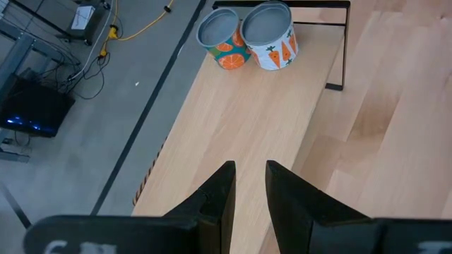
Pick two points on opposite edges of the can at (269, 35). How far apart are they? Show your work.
Actual size ≈ 5.9 cm
Edges: (244, 41), (293, 31)
Size in the image = √((293 - 244)² + (41 - 31)²) = 50 px
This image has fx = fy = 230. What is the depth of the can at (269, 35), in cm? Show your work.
Depth = focal length · actual size / size in the image = 230 · 5.9 / 50 = 27.1 cm
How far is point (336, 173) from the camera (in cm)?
37.4
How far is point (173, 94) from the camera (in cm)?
182.0
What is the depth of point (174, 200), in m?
0.320
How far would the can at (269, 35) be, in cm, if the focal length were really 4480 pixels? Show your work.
Depth = focal length · actual size / size in the image = 4480 · 5.9 / 50 = 528.6 cm
